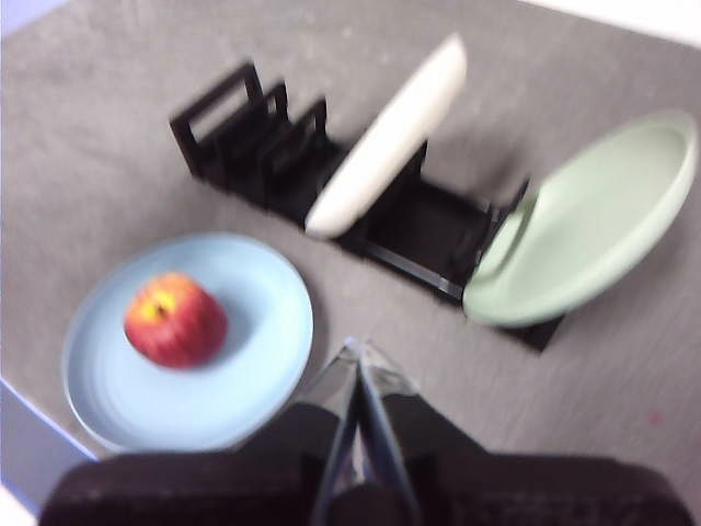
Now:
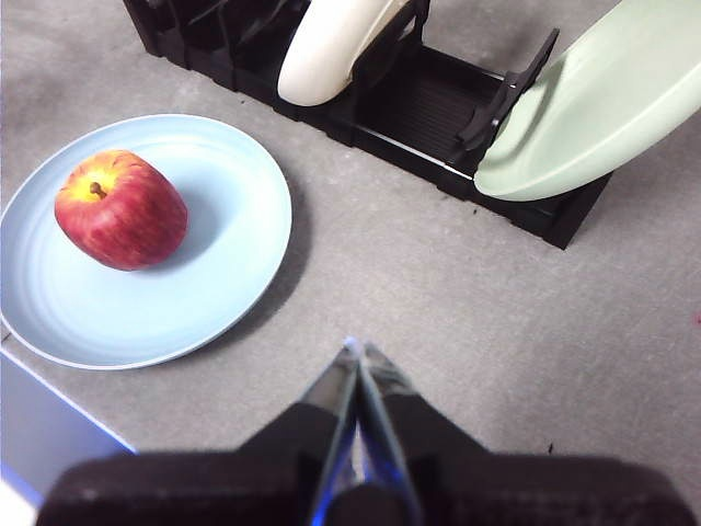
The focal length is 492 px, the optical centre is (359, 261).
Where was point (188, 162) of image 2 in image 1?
[227, 275]
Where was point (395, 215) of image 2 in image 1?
[399, 322]
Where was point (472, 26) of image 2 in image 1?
[462, 157]
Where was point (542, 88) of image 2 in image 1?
[519, 217]
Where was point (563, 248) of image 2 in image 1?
[539, 354]
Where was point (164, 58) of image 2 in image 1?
[207, 181]
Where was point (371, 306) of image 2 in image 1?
hidden
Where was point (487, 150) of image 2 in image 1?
[475, 269]
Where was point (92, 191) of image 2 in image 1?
[157, 313]
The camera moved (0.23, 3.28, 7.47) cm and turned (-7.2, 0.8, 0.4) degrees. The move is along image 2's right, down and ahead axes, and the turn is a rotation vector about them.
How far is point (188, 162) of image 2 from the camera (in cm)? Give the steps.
Match in image 1: (227, 275)
Lens distortion: small
With the camera's turn undone = (227, 275) rotated by (7.2, -0.8, -0.4) degrees = (219, 214)
Shift in y = 214 - 162 = 52 px
Pixels from centre = 214 - 261 = -47 px
Depth = (focal length * move down - pixels from centre * move ahead) / shift = (492 * 3.28 - (-47) * 7.47) / 52 = (1613.76 - (-351.09)) / 52 = 1964.85 / 52 = 37.8 cm
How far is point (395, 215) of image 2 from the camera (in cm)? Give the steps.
Match in image 1: (399, 322)
Lens distortion: small
With the camera's turn undone = (399, 322) rotated by (7.2, -0.8, -0.4) degrees = (392, 260)
Shift in y = 260 - 215 = 45 px
Pixels from centre = 260 - 261 = -1 px
Depth = (focal length * move down - pixels from centre * move ahead) / shift = (492 * 3.28 - (-1) * 7.47) / 45 = (1613.76 - (-7.47)) / 45 = 1621.23 / 45 = 36.0 cm
